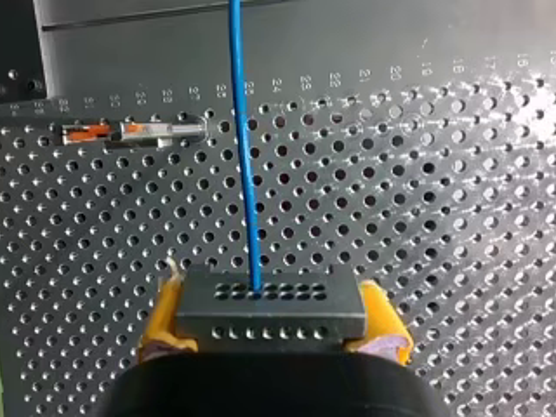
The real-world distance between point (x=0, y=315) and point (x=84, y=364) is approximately 8 cm.
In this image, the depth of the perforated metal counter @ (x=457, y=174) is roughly 36 cm.
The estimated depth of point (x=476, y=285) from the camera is 37 cm.
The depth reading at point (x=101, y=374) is 42 cm.
